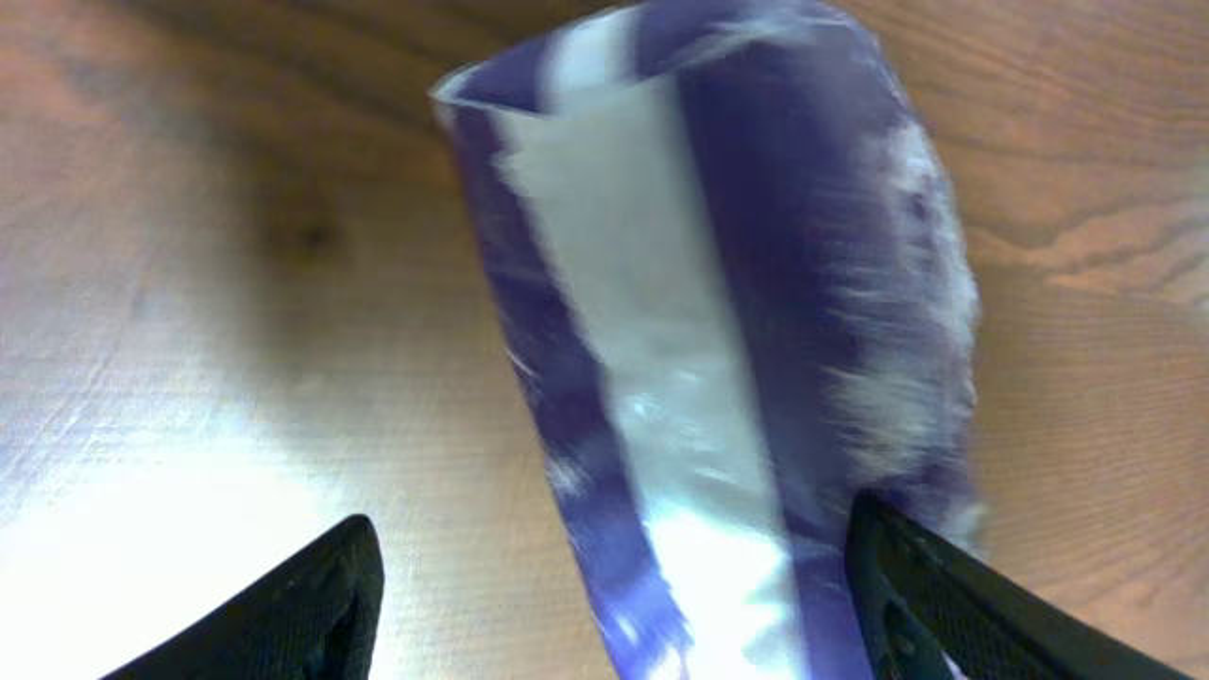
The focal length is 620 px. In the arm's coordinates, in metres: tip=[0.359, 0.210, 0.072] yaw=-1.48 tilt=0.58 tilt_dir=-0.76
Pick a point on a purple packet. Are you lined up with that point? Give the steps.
Purple packet: pixel (711, 197)
Where the gripper would land: (473, 451)
Error right in the picture ≈ 0.013 m
Error up in the picture ≈ 0.055 m
Picture right, in the arm's axes = (cos(yaw), sin(yaw)) = (cos(-1.48), sin(-1.48)) = (0.091, -0.996)
Picture up, in the arm's axes = (-sin(yaw), cos(yaw)) = (0.996, 0.091)
Move = error right × picture right + error up × picture up = 0.013 × (0.091, -0.996) + 0.055 × (0.996, 0.091) = (0.056, -0.008) m
Target = tip + move = (0.359, 0.210) + (0.056, -0.008) = (0.415, 0.202) m
Length of the move = √(0.056² + (-0.008)²) = 0.057 m
Lined up (within 0.02 m)? 0.057 ≥ 0.02, so no
